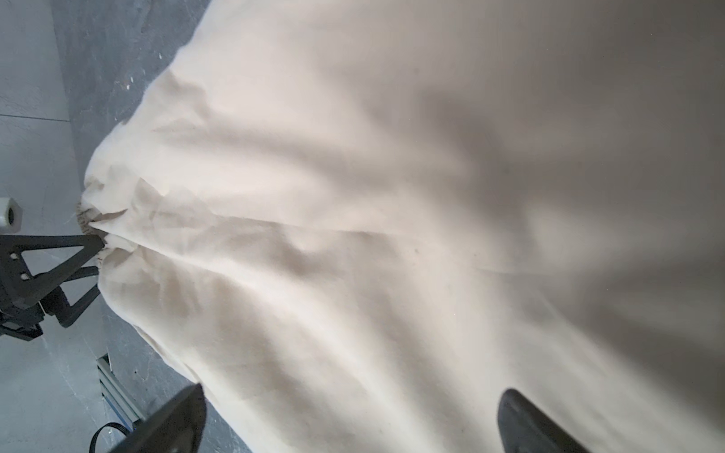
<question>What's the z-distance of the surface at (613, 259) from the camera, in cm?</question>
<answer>10.8 centimetres</answer>
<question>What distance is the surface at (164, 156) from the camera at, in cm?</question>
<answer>21.4 centimetres</answer>
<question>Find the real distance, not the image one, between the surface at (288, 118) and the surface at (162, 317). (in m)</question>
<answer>0.176 metres</answer>
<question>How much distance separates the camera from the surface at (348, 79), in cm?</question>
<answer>14.4 centimetres</answer>
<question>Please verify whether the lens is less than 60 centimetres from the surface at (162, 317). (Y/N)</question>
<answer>Y</answer>
